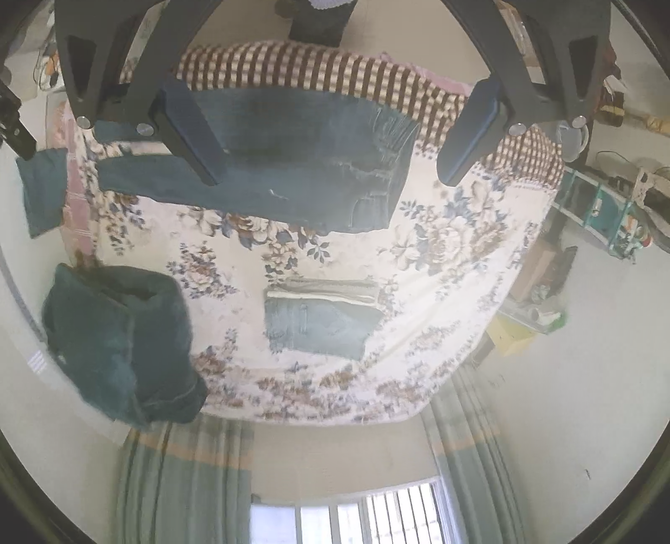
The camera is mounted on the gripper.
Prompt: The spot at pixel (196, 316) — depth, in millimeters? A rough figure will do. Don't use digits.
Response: seven hundred ninety-nine millimetres

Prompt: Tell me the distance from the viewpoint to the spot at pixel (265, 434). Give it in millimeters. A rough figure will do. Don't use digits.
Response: one thousand three hundred thirty-six millimetres

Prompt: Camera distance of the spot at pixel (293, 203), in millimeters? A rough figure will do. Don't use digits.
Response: six hundred thirteen millimetres

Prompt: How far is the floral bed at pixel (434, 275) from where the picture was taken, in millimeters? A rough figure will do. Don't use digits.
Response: seven hundred sixty-one millimetres

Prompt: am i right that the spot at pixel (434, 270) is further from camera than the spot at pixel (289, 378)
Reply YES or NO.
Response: NO

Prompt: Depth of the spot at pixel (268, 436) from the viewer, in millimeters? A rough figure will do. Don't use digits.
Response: one thousand three hundred thirty-one millimetres

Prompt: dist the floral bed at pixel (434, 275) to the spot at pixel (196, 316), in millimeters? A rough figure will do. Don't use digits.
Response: eight hundred twenty-five millimetres

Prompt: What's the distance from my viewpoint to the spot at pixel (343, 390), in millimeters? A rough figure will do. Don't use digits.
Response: one thousand eighty-one millimetres

